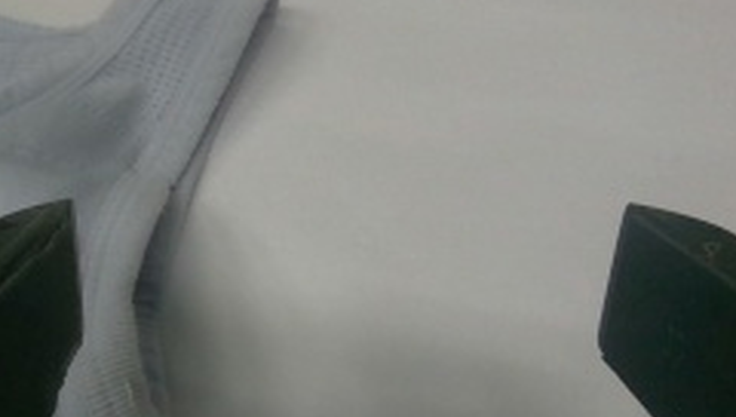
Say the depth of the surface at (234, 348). Looking through the camera, the surface at (234, 348) is about 18.1 centimetres away.
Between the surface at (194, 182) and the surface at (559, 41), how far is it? The distance of the surface at (559, 41) from the surface at (194, 182) is about 14.6 centimetres.
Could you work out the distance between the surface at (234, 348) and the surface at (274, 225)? Measured in 3D, the distance from the surface at (234, 348) to the surface at (274, 225) is 4.2 centimetres.
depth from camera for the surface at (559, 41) Measured from the camera, the surface at (559, 41) is 26.0 centimetres away.
